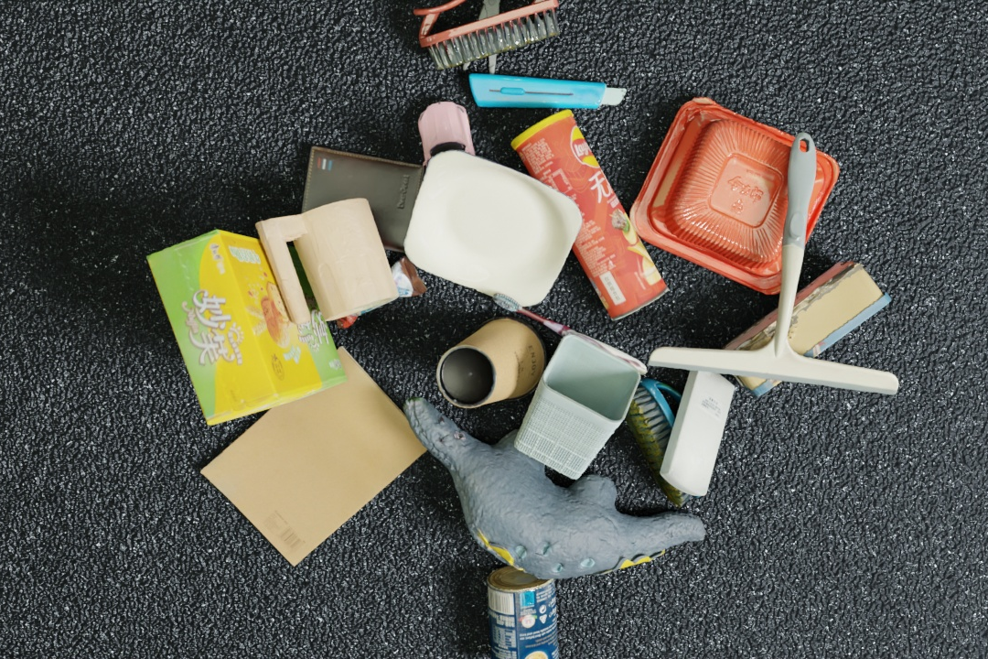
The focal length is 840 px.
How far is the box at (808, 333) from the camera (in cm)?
87.7
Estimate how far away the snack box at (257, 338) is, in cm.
80.9
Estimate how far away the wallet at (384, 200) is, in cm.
89.9
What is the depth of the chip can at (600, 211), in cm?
87.3
